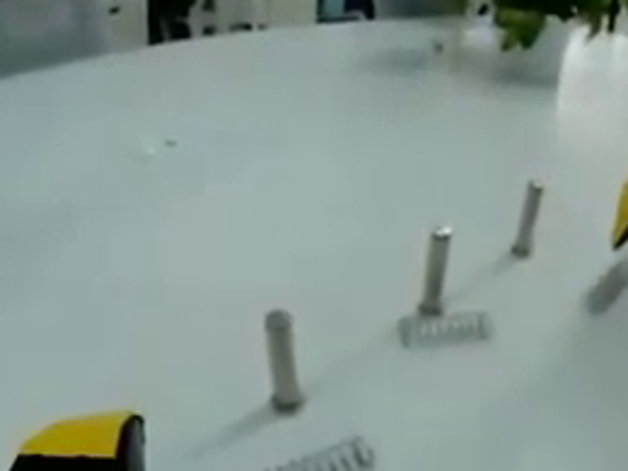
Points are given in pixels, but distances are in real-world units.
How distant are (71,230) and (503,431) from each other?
354 mm

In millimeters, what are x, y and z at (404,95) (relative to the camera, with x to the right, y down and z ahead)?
(128, -204, 718)

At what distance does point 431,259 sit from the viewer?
0.288 meters

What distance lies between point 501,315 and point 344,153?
0.280m

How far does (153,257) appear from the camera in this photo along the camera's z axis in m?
0.366

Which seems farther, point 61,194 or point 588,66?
point 588,66

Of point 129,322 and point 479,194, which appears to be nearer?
point 129,322

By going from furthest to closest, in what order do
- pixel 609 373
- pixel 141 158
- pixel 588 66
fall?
pixel 588 66
pixel 141 158
pixel 609 373

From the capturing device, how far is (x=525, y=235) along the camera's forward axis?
0.351 metres

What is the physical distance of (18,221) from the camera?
40.9cm

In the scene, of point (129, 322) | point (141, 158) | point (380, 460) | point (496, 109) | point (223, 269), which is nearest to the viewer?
point (380, 460)

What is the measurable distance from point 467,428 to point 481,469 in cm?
2.6

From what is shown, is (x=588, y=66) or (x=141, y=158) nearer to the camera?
(x=141, y=158)

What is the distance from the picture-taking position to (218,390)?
260 mm

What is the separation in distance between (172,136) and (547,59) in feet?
2.096

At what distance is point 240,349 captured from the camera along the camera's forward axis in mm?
287

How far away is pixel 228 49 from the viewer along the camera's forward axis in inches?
40.46

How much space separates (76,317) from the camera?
305 millimetres

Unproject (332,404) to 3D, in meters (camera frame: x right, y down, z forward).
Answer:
(0.006, 0.085, 0.250)

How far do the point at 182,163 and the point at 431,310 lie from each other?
0.313m

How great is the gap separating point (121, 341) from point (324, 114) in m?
0.434

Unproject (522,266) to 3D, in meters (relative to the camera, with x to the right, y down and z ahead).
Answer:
(0.149, 0.024, 0.346)

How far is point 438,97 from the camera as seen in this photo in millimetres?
714
